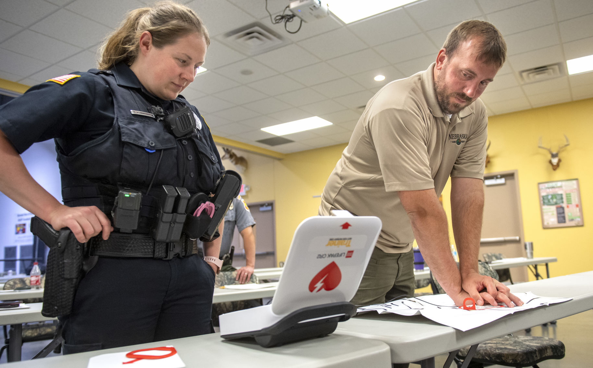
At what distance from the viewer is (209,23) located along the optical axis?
3.99 metres

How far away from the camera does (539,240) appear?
6.63 meters

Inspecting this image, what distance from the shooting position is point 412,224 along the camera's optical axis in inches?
42.6

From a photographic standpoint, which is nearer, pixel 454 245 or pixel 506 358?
pixel 506 358

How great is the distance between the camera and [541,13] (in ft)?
13.1

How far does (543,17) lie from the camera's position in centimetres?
405

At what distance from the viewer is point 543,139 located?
22.1 ft

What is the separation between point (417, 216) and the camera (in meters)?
1.05

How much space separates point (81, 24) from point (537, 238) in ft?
22.5

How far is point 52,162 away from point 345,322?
866cm

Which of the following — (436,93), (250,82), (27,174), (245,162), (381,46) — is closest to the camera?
(27,174)

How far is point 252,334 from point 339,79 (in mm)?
5016

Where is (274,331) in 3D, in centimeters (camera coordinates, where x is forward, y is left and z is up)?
(64, 3, -22)

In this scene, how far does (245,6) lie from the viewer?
3.72 metres

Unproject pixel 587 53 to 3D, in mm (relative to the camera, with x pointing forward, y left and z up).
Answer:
(4914, -3415, 1535)

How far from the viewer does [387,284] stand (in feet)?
4.31

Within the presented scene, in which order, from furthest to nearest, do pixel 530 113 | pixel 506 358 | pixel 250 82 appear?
pixel 530 113 > pixel 250 82 > pixel 506 358

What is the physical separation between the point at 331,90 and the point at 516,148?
3463 millimetres

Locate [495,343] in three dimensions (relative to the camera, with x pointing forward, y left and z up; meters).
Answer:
(1.68, -0.80, -0.64)

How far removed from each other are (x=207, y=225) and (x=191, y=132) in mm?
243

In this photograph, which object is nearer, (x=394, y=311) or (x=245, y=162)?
(x=394, y=311)

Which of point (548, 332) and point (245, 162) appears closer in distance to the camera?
point (548, 332)

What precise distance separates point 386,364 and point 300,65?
15.2ft
